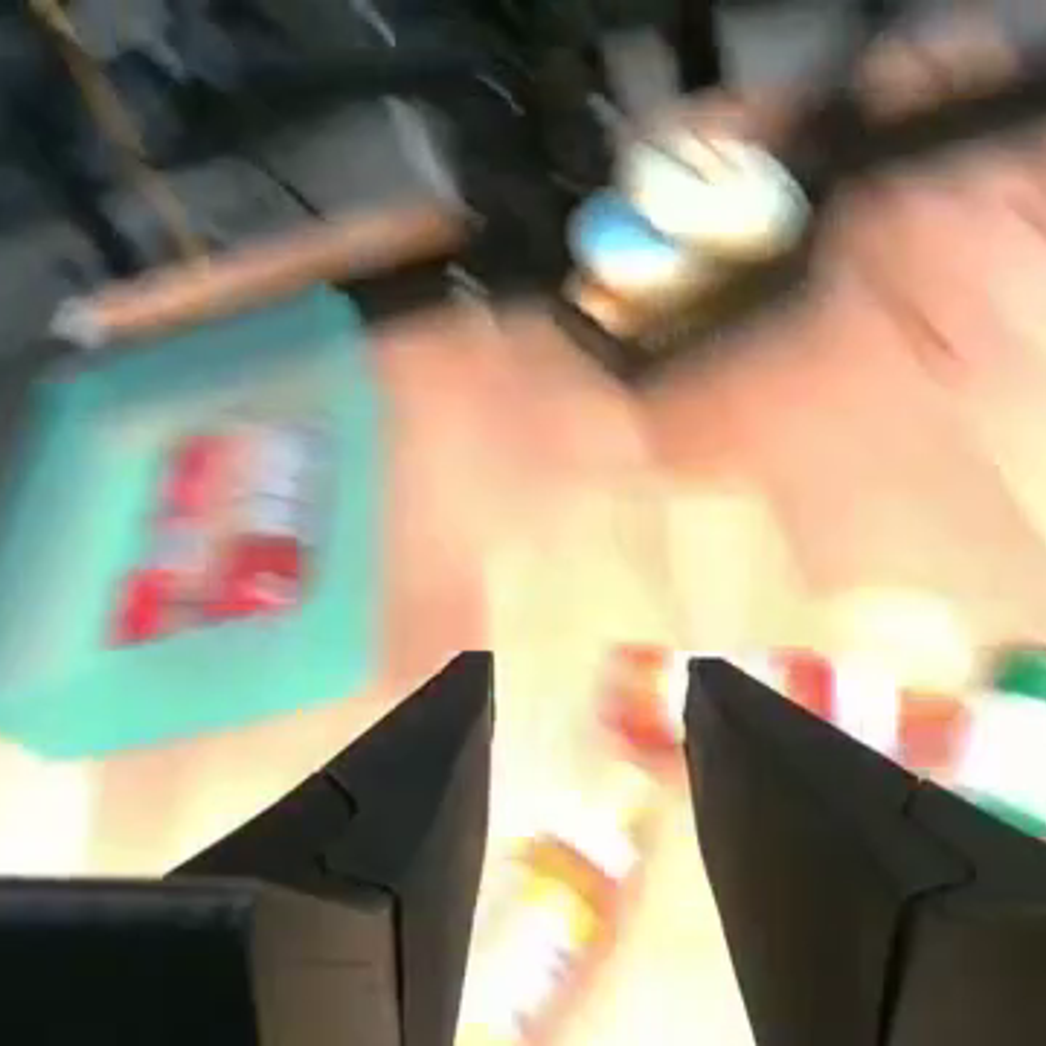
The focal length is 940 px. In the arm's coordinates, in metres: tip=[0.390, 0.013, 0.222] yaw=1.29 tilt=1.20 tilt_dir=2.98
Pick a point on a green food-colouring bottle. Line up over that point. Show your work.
Green food-colouring bottle: pixel (1027, 759)
Spot straight below the gripper: below the image
Gap right in the image ≈ 0.103 m
Gap up in the image ≈ 0.101 m
Image right, in the arm's axes = (cos(yaw), sin(yaw)) = (cos(1.29), sin(1.29)) = (0.277, 0.961)
Image up, in the arm's axes = (-sin(yaw), cos(yaw)) = (-0.961, 0.277)
Move = gap right × image right + gap up × image up = 0.103 × (0.277, 0.961) + 0.101 × (-0.961, 0.277) = (-0.069, 0.127) m
Target = tip + move = (0.390, 0.013) + (-0.069, 0.127) = (0.321, 0.140) m
Length of the move = √((-0.069)² + 0.127²) = 0.145 m
Already lined up (within 0.02 m)? 0.145 ≥ 0.02, so no
